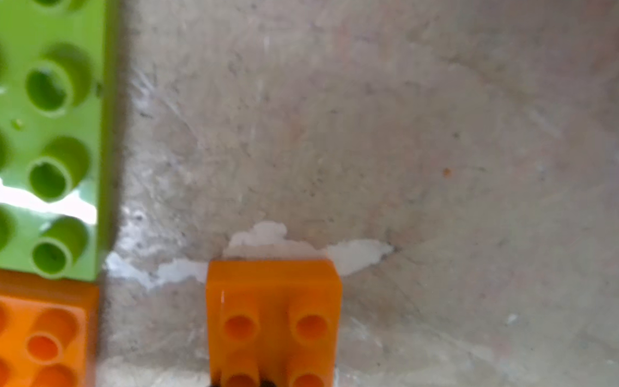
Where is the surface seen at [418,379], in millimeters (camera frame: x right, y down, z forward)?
(30, 51, 117)

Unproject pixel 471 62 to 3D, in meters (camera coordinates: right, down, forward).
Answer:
(0.033, -0.026, 0.087)

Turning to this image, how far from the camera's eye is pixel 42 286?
78 mm

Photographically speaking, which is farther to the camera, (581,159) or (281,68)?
(581,159)

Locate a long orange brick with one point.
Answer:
(24, 380)

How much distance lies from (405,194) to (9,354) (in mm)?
104

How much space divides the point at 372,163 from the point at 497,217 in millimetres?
36

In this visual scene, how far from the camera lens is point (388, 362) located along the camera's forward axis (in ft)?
0.370

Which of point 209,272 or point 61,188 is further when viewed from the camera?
point 209,272

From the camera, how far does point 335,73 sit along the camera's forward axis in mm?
81

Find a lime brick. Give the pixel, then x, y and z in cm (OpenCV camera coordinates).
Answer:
(15, 85), at (-5.4, -1.9, 5.9)

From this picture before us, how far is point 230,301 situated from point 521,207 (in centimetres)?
7.4

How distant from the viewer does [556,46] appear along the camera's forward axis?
89 millimetres

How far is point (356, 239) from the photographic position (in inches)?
3.80

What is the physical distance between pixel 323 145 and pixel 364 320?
49 mm

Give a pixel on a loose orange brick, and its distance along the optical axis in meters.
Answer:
(273, 322), 0.087 meters

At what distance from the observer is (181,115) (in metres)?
0.077

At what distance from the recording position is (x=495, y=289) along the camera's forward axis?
0.110m

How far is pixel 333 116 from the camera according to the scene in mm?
84
